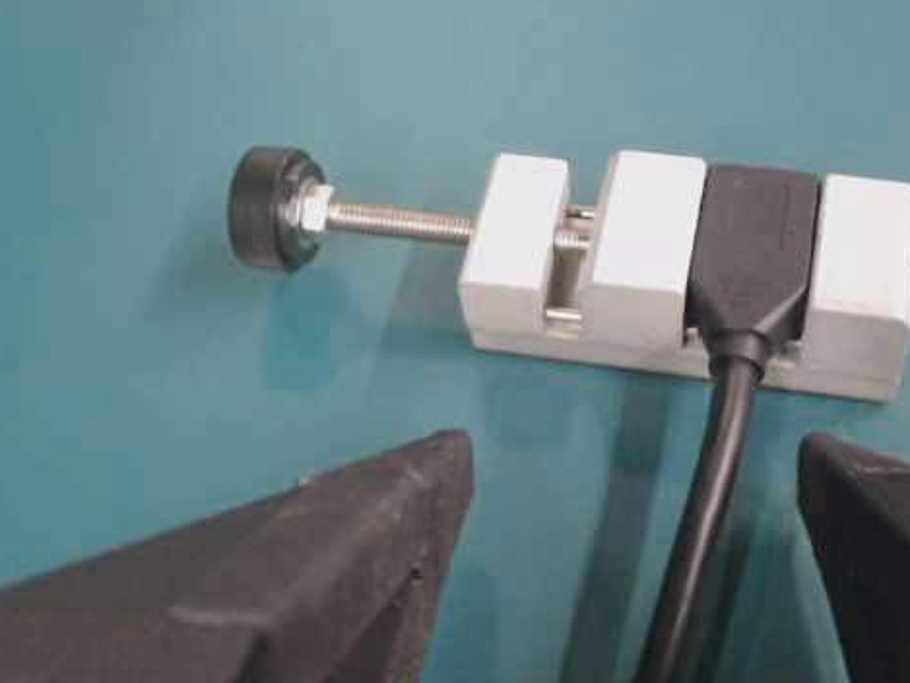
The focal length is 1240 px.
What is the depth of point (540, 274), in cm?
17.8
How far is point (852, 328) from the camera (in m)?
0.17
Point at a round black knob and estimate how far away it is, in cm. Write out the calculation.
Pixel: (270, 177)
Endpoints: (268, 267), (281, 147)
Span in pixels = √((281 - 268)² + (267 - 147)²) = 121 px
Actual span ≈ 1.8 cm
Distance from the camera = focal length · actual span / span in pixels = 1240 · 1.8 / 121 = 18.4 cm
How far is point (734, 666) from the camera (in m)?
0.17
